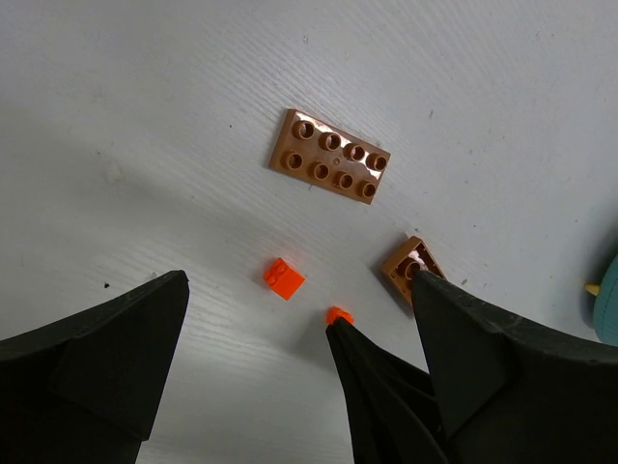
The left/right displacement of the small yellow nub relative to the tool tip is 27.4 centimetres right.
The estimated depth of the small yellow nub from the camera is 35.5 centimetres.
